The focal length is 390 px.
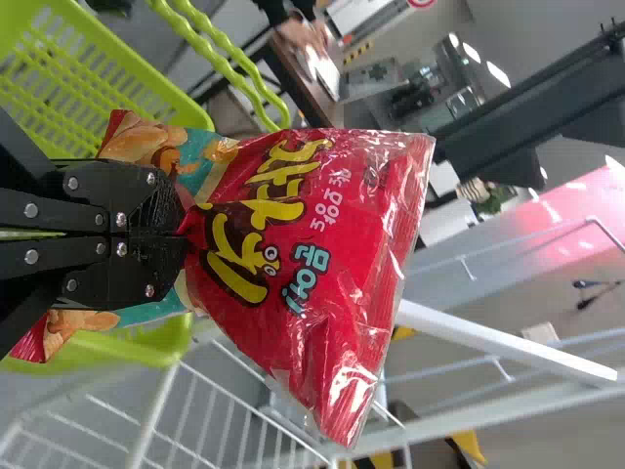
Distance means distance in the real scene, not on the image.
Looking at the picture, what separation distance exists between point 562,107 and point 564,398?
1529mm

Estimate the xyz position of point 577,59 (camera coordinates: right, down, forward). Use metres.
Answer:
(1.026, -0.684, 1.501)

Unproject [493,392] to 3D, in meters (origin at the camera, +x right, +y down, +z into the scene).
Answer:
(0.695, 0.632, 1.503)

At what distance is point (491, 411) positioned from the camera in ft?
1.289

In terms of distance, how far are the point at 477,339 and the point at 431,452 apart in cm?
108.0

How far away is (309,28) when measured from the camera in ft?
4.263

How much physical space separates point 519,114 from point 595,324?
88.9 centimetres

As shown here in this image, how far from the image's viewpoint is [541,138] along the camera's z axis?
5.104 feet

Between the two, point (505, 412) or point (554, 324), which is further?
point (554, 324)

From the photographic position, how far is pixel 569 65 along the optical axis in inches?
59.82

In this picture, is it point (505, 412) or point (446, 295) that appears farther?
point (446, 295)

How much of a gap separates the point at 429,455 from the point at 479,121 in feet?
4.333

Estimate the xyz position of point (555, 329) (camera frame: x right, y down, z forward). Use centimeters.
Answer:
(97.3, 39.9, 155.7)

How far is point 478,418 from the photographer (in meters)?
0.397

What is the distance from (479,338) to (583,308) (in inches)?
61.41

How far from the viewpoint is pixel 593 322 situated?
1479mm

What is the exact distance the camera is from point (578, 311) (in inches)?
60.83

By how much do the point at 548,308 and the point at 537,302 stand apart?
2.17 inches

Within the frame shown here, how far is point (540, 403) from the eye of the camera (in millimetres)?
373

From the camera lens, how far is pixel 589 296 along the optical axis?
1.548m

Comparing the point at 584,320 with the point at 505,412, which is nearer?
the point at 505,412
